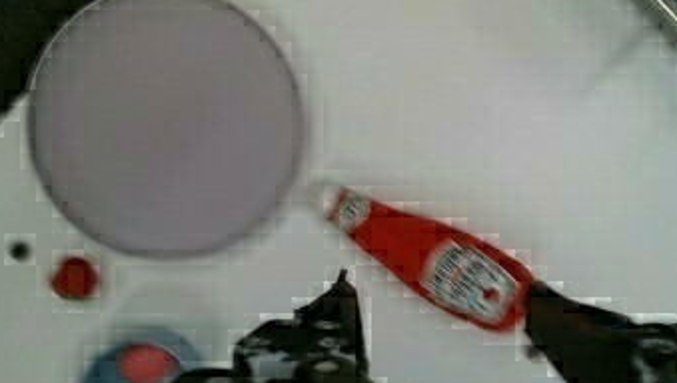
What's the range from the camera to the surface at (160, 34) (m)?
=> around 0.529 metres
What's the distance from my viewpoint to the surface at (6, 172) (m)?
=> around 0.548 metres
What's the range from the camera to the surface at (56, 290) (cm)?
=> around 54.6 centimetres
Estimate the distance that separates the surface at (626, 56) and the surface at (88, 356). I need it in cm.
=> around 56.2 centimetres
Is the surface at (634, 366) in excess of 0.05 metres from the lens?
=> yes
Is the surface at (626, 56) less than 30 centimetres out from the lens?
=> no
